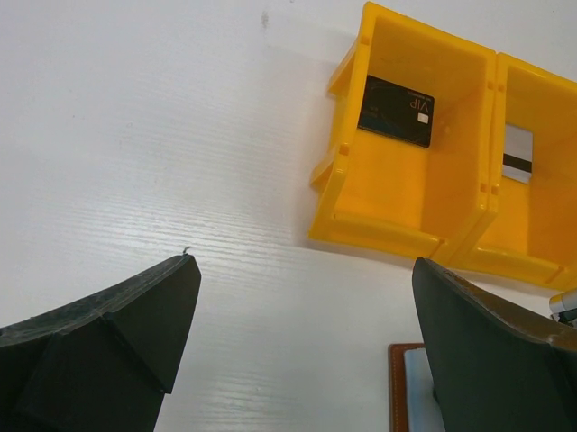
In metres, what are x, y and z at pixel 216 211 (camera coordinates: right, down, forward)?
(-0.056, -0.004, 0.317)

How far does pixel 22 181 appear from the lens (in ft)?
0.957

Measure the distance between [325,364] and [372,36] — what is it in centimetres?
26.7

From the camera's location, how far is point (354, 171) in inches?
13.63

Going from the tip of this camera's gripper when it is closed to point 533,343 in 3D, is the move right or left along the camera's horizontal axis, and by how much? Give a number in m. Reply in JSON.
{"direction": "right", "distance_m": 0.037}

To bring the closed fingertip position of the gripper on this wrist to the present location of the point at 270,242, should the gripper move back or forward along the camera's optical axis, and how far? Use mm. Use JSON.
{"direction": "forward", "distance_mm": 172}

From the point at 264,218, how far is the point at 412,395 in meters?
0.194

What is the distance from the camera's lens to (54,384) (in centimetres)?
7.3

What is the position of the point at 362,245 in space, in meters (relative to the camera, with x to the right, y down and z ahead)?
(0.059, 0.023, 0.306)

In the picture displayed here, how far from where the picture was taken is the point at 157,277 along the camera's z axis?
117 mm

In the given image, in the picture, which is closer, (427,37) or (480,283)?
(427,37)

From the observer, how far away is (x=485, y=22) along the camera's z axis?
0.419 meters

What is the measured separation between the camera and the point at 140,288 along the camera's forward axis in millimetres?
109

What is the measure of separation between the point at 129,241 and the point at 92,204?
0.038 metres

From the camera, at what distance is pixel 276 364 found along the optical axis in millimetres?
304

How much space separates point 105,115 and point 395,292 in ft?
0.911

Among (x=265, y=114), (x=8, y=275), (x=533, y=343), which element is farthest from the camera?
(x=265, y=114)

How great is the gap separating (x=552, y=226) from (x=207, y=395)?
0.336 metres

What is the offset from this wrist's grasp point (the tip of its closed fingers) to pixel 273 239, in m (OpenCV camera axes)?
(-0.018, 0.001, 0.173)

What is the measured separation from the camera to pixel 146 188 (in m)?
0.309

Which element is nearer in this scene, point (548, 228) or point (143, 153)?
point (143, 153)

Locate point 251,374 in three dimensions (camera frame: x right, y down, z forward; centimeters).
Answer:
(-2.7, 12.1, 29.8)

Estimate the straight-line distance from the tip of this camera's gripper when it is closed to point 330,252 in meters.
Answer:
0.184

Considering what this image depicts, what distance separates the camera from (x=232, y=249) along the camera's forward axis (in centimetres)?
31.3

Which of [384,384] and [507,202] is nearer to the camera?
[384,384]

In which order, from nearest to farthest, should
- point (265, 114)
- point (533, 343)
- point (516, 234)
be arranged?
point (533, 343)
point (265, 114)
point (516, 234)

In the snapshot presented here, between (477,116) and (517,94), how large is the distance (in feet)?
0.252
